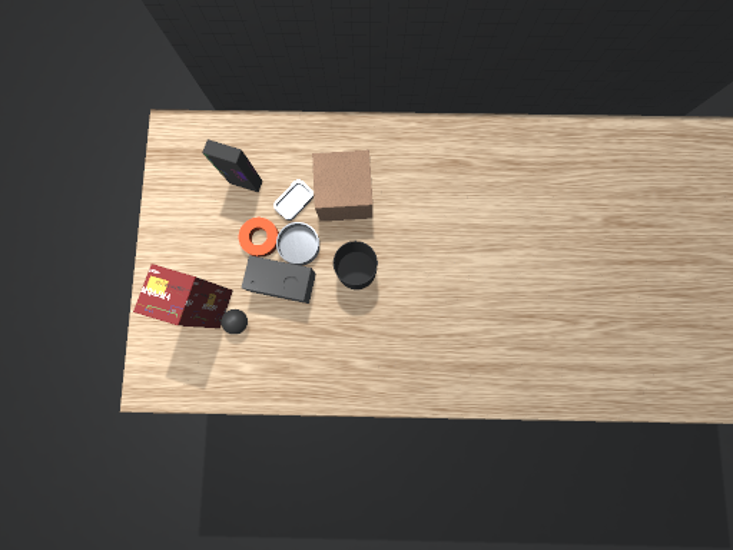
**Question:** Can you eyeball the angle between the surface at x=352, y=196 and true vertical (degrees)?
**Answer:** 90

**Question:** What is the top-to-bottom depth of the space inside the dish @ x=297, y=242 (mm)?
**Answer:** 18

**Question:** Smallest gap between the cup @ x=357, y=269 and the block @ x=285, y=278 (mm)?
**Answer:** 36

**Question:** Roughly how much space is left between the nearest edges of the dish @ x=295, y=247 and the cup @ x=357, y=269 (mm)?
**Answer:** 40

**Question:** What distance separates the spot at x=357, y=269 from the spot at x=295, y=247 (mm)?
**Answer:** 116

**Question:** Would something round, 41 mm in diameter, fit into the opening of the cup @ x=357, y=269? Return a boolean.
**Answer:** true

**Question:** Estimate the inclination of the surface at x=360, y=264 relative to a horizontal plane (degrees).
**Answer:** 0

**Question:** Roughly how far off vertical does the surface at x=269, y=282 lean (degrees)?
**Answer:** 90

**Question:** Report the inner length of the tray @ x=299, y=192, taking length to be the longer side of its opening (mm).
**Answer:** 61

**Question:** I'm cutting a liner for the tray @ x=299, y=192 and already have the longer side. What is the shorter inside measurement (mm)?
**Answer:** 34

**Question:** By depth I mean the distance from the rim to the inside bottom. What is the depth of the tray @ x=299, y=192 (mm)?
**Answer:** 8

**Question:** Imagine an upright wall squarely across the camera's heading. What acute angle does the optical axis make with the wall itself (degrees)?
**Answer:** 9

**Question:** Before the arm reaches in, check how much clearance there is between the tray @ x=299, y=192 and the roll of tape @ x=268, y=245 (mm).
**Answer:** 21

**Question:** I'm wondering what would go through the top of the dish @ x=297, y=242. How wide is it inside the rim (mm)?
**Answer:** 68

